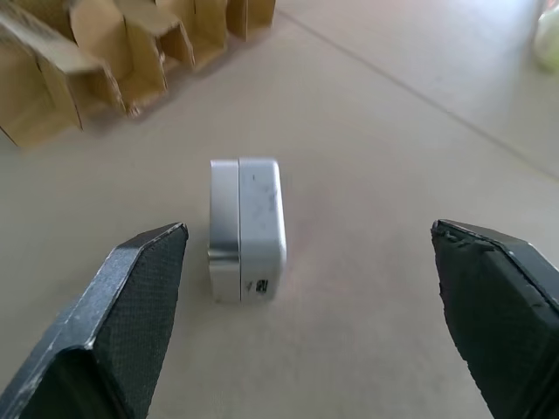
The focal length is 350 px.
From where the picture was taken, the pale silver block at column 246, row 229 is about 110 millimetres away.
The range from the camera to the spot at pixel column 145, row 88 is 176 millimetres.
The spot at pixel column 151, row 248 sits 77 millimetres from the camera.
